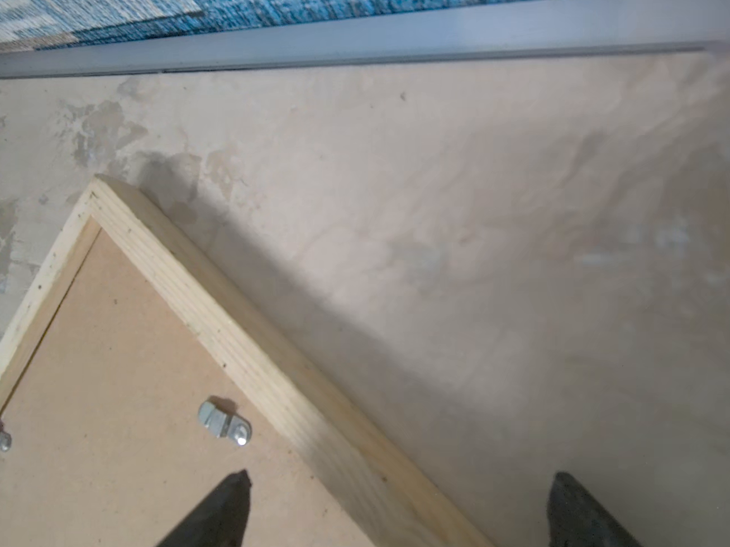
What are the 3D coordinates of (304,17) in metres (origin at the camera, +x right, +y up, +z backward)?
(-0.030, 0.124, -0.202)

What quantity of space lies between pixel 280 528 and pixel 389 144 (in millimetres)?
134

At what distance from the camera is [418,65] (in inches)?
5.59

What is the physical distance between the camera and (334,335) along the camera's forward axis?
136mm

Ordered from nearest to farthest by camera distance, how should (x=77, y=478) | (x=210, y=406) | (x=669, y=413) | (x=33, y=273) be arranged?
(x=669, y=413)
(x=210, y=406)
(x=77, y=478)
(x=33, y=273)

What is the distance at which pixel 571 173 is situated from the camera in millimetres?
111

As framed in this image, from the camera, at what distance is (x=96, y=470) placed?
0.577ft

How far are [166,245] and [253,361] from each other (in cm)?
6.5

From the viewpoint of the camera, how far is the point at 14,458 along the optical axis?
0.205 m

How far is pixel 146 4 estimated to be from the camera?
23.6cm

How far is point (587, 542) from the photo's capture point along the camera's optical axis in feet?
0.233

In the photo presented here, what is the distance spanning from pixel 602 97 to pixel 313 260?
109 millimetres

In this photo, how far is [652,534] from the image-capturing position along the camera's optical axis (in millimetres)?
85

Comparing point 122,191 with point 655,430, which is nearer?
point 655,430

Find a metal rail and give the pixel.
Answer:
(447, 38)

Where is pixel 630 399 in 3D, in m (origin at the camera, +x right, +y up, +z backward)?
(0.071, -0.031, -0.093)

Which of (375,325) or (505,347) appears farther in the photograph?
(375,325)
